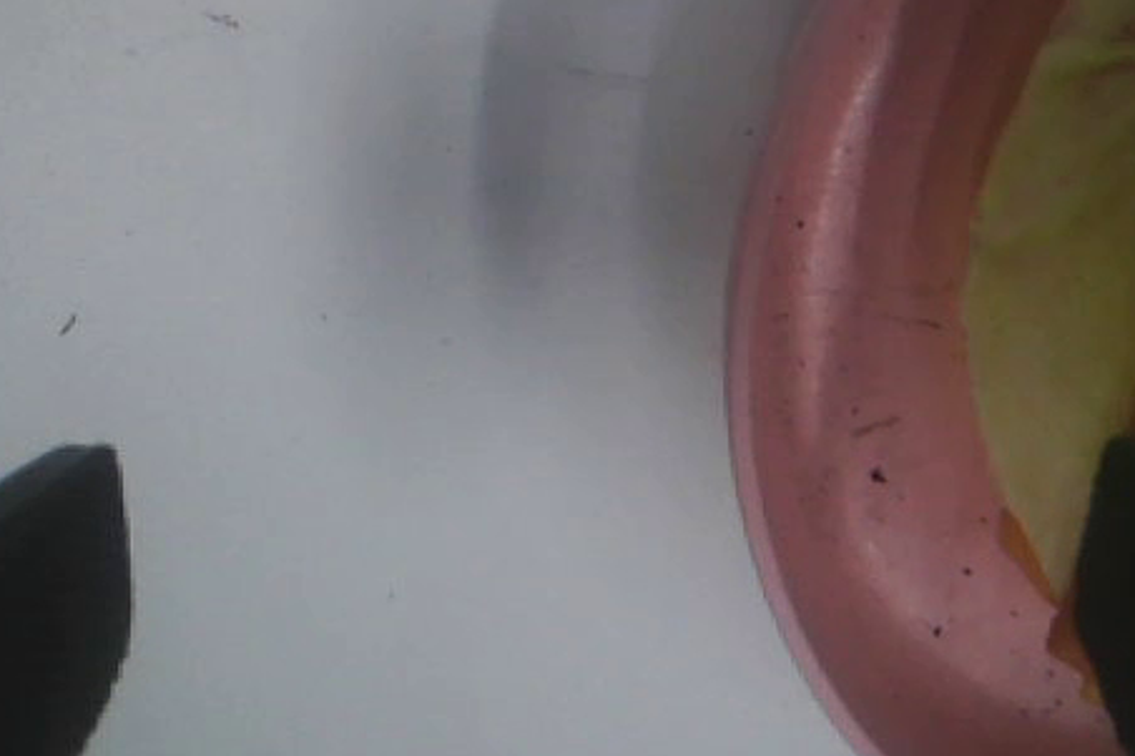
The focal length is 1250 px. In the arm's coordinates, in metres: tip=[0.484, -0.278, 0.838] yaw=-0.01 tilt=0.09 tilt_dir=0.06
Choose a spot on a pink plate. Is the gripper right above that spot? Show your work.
Pink plate: at (912, 621)
Going straight down, the gripper lands at: (551, 223)
Offset right in the image ≈ 0.061 m
Offset up in the image ≈ -0.069 m
Image right, in the arm's axes = (cos(yaw), sin(yaw)) = (cos(-0.01), sin(-0.01)) = (1.000, -0.010)
Image up, in the arm's axes = (-sin(yaw), cos(yaw)) = (0.010, 1.000)
Move = offset right * image right + offset up * image up = 0.061 * (1.000, -0.010) + (-0.069) * (0.010, 1.000) = (0.060, -0.070) m
New position = tip + move = (0.484, -0.278) + (0.060, -0.070) = (0.544, -0.348) m
Distance to move = sqrt(0.060^2 + (-0.070)^2) = 0.092 m
Lined up (within 0.02 m)? 0.092 >= 0.02, so no
